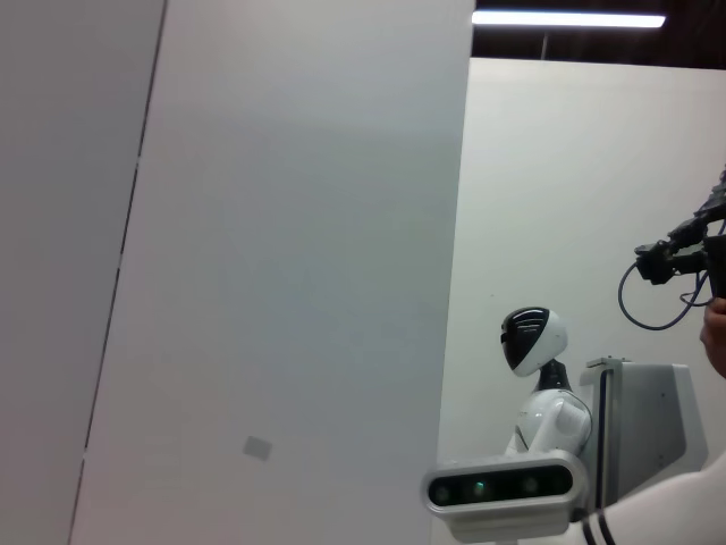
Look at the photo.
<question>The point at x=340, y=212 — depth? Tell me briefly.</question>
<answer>Relative to the camera, the point at x=340, y=212 sits at a depth of 81.9 cm.</answer>
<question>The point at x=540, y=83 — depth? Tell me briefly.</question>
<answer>Relative to the camera, the point at x=540, y=83 sits at a depth of 295.7 cm.</answer>
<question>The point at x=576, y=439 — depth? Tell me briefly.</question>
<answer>Relative to the camera, the point at x=576, y=439 sits at a depth of 177.6 cm.</answer>
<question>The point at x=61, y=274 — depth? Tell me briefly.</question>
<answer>Relative to the camera, the point at x=61, y=274 sits at a depth of 70.9 cm.</answer>
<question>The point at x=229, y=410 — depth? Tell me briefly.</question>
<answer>Relative to the camera, the point at x=229, y=410 sits at a depth of 78.3 cm.</answer>
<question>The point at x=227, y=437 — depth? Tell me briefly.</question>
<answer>Relative to the camera, the point at x=227, y=437 sits at a depth of 77.7 cm.</answer>
